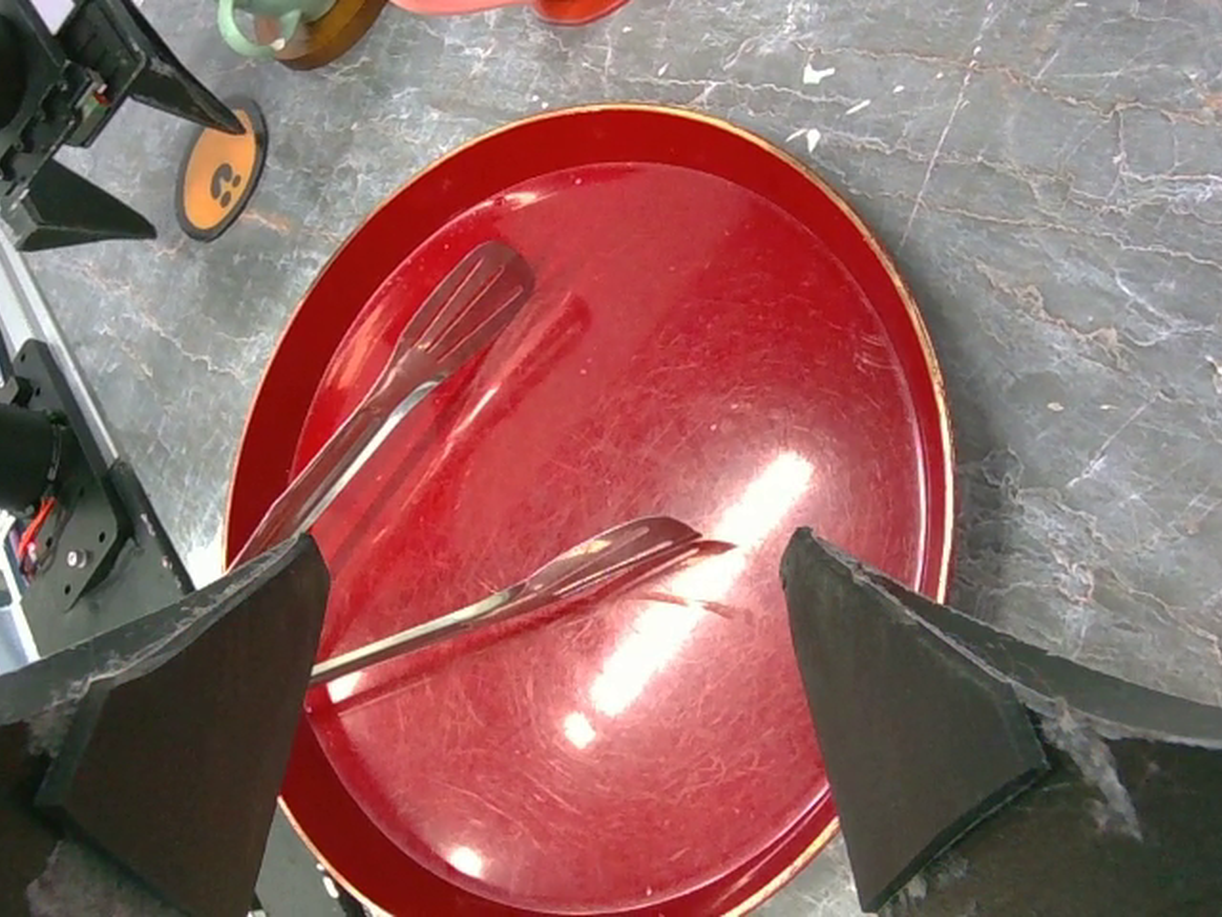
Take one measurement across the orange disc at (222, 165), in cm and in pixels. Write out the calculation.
Real size: about 8.4 cm
Opposite edges: (189, 233), (254, 103)
Size in pixels = sqrt((254 - 189)^2 + (233 - 103)^2) = 145 px
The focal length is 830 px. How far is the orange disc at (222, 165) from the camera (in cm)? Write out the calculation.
Distance = focal length * real size / size in pixels = 830 * 8.4 / 145 = 48.1 cm
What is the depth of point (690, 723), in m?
0.265
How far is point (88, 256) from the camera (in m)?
0.548
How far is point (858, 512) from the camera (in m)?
0.250
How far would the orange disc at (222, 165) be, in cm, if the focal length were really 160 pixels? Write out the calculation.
Distance = focal length * real size / size in pixels = 160 * 8.4 / 145 = 9.3 cm
